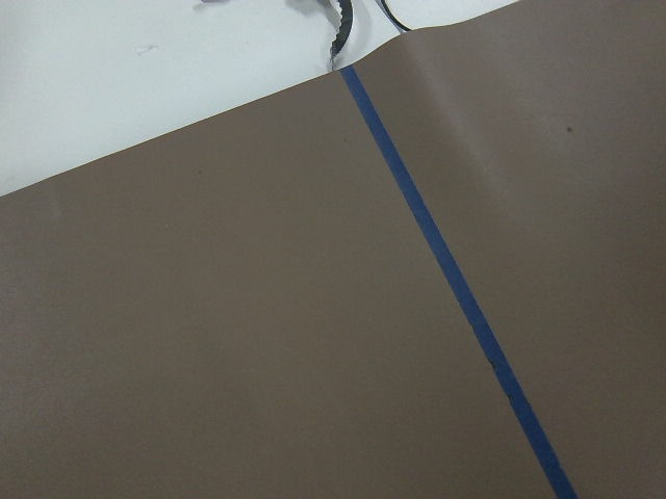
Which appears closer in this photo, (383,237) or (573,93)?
(383,237)

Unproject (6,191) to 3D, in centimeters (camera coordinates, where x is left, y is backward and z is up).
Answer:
(32.2, -47.6, 6.0)

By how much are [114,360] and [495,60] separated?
343mm

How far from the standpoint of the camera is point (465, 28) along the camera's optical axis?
37.4 centimetres

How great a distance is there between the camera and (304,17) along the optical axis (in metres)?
0.523

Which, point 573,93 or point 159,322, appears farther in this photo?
point 573,93

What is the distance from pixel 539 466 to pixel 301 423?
0.450 feet

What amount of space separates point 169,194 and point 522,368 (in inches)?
10.38

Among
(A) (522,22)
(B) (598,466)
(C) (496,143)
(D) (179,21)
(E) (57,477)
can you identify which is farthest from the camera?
(D) (179,21)

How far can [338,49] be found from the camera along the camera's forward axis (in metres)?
0.486

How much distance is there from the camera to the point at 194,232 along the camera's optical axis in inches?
13.31

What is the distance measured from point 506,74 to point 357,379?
9.72 inches

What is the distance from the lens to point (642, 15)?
0.366 metres

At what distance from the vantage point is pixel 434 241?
1.048ft

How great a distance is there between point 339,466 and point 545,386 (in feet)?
0.424

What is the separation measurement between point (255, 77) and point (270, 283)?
0.272m

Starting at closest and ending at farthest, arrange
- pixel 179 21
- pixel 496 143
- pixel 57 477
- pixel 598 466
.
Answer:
pixel 598 466 → pixel 57 477 → pixel 496 143 → pixel 179 21

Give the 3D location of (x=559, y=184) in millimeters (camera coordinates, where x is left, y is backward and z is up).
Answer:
(-152, -326, 46)

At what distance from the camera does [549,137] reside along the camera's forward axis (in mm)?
338

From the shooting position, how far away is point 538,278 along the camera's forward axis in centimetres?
30.6

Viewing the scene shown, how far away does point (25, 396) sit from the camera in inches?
12.25

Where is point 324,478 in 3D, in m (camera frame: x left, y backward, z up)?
(0.005, -0.280, -0.131)
